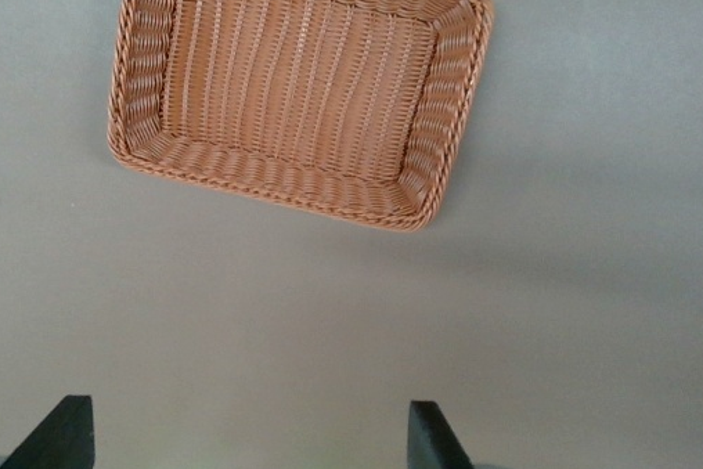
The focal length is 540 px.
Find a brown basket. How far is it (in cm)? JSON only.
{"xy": [298, 72], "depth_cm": 56.9}
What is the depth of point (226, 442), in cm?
70.4
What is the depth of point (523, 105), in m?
0.573
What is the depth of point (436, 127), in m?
0.541
